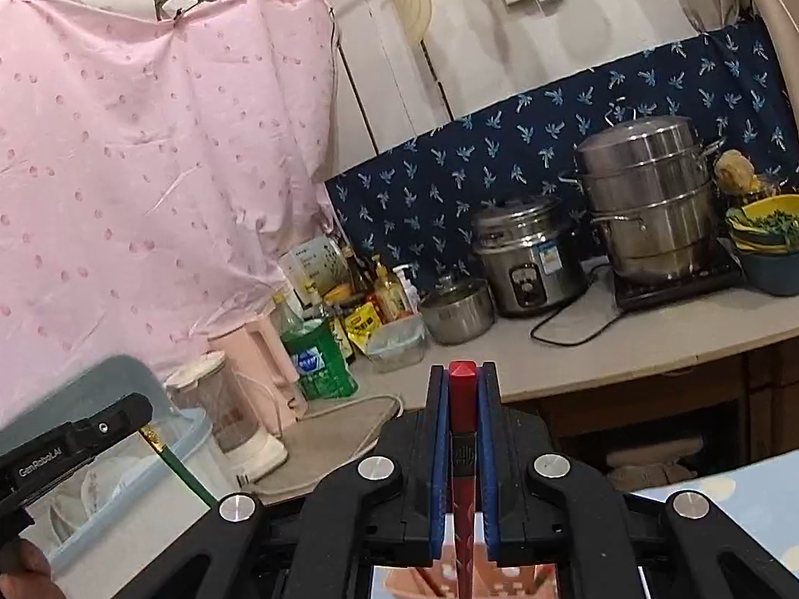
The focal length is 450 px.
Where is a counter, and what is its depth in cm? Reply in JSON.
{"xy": [679, 333], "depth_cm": 74.9}
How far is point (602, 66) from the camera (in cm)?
107.6
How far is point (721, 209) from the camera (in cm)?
90.2
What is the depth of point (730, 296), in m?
0.797
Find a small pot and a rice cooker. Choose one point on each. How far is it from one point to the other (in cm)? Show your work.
Small pot: at (457, 307), depth ≈ 106.5 cm
Rice cooker: at (527, 255), depth ≈ 102.6 cm
Difference in the image plane ≈ 20.4 cm
Depth difference = 106.5 − 102.6 = 3.9 cm
Total distance = √(difference in the image plane² + depth difference²) = √(20.4² + 3.9²) = 20.8 cm
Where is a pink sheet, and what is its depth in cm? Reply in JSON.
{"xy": [100, 167], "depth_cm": 67.5}
